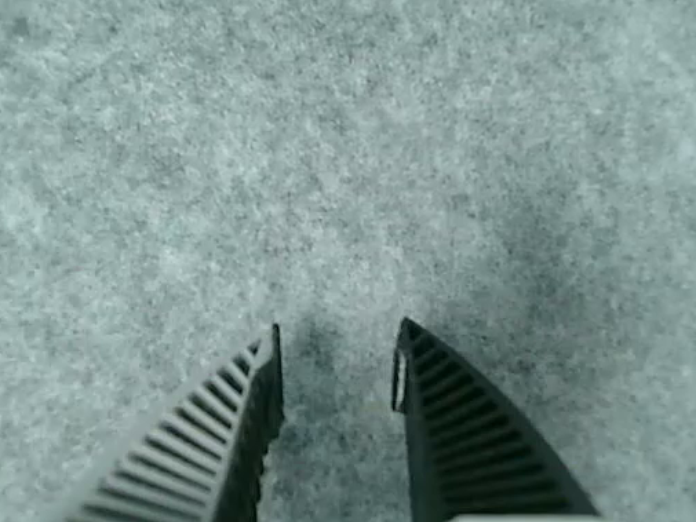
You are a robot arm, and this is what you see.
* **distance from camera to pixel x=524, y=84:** 14.3 centimeters
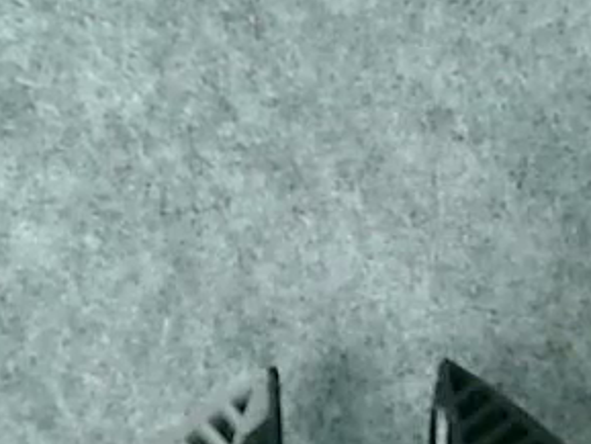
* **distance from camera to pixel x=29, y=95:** 13.8 centimeters
